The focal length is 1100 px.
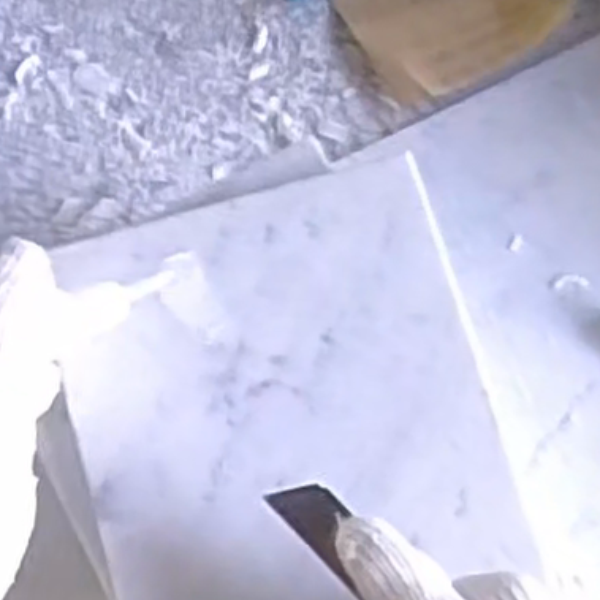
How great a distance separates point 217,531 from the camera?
15.30 inches

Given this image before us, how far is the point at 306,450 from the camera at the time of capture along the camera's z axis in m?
0.399

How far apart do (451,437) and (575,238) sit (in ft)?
0.494

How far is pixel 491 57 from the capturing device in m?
0.540

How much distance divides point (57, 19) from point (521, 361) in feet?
0.920

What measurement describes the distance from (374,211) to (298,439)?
0.306 ft

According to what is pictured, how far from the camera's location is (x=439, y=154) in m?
0.523

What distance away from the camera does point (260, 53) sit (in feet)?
1.800

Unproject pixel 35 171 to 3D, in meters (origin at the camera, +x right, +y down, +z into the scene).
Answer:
(-0.127, -0.061, 0.527)

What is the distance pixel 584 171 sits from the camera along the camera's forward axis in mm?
522

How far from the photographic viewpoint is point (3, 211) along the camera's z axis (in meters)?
0.519

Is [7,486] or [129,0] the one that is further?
[129,0]

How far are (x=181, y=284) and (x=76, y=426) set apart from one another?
6.6 centimetres

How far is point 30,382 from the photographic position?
35.7 cm

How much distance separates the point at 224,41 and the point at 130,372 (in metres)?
0.212

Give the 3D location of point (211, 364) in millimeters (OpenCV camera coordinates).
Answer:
(-33, 24, 407)

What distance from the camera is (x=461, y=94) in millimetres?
535

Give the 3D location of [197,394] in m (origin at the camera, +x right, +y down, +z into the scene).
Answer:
(-0.038, 0.035, 0.403)

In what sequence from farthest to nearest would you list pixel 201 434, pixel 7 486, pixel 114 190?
pixel 114 190 → pixel 201 434 → pixel 7 486

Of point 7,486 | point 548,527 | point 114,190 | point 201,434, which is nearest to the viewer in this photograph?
point 7,486

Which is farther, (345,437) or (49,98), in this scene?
(49,98)

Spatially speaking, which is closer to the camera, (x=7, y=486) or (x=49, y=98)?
(x=7, y=486)

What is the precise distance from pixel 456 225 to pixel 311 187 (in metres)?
0.109
